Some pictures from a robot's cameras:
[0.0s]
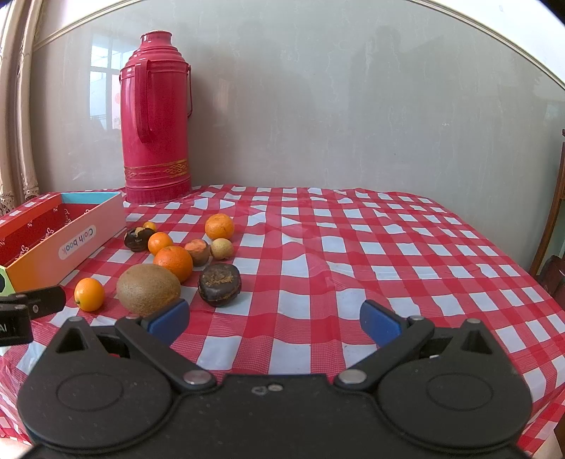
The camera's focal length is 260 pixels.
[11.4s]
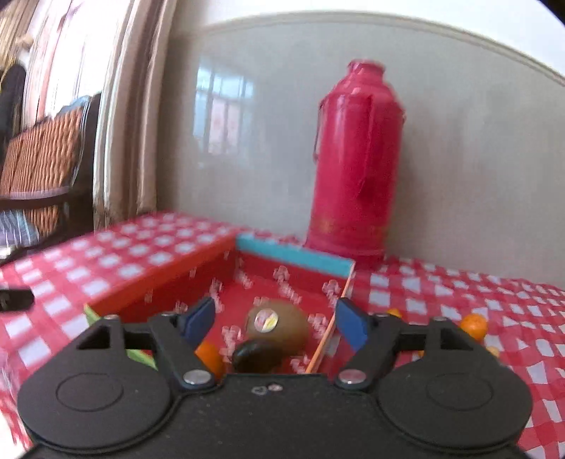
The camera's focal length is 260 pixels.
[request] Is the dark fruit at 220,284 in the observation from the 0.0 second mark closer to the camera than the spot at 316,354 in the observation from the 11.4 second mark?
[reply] No
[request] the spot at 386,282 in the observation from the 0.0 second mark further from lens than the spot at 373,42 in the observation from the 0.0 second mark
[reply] No
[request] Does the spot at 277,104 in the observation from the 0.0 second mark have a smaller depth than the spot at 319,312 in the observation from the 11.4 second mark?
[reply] No
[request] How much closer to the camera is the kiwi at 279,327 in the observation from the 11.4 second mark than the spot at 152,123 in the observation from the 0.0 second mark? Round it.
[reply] 20 centimeters
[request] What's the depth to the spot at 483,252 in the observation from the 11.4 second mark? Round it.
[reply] 45 centimeters
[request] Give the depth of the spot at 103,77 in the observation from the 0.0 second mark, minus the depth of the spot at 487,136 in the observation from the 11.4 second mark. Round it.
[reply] 10 centimeters
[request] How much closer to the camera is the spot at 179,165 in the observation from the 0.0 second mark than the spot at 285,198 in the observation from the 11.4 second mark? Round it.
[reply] 10 centimeters
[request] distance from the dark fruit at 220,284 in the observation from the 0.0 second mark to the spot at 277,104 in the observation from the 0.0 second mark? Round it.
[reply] 46 centimeters
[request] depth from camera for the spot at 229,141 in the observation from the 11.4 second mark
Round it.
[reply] 61 centimeters
